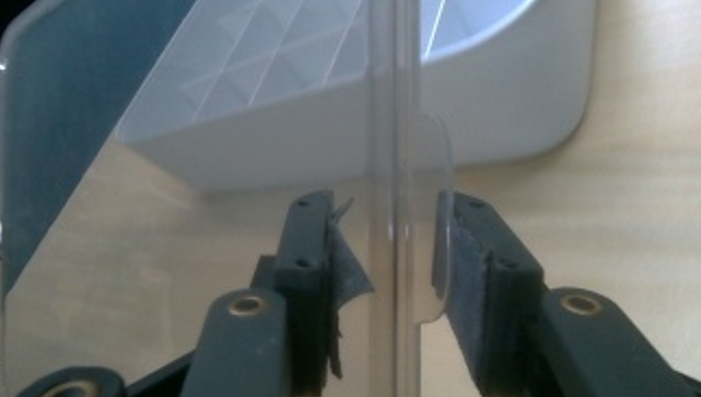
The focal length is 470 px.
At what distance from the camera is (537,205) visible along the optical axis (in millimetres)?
215

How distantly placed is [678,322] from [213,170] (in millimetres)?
196

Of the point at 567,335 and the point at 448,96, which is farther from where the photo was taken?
the point at 448,96

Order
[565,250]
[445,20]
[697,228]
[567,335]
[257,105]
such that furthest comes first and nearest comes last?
[445,20]
[257,105]
[565,250]
[697,228]
[567,335]

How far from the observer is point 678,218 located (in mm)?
180

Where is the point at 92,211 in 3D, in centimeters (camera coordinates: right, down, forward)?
(-14.4, 0.7, 25.9)

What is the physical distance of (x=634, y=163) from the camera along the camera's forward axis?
0.20 m

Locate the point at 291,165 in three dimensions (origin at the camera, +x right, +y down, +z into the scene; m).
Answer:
(-0.025, -0.014, 0.199)

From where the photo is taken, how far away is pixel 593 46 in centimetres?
24.2

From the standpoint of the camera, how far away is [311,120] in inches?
7.86

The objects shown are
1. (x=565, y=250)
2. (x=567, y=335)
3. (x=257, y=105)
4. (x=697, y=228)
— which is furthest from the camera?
(x=257, y=105)

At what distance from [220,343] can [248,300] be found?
0.01 meters

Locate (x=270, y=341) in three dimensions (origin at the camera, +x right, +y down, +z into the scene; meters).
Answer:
(-0.011, 0.019, 0.062)

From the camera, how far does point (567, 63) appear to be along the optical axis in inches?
7.66

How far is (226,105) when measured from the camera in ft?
0.74

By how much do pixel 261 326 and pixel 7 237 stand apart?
0.939 ft

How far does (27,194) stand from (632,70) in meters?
0.34

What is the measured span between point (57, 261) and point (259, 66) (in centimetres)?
16.0

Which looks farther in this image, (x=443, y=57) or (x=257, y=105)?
(x=257, y=105)

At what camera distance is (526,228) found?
0.21 metres

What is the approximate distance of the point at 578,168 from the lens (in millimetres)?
213

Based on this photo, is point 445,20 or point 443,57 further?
point 445,20

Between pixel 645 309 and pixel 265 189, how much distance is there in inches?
6.02
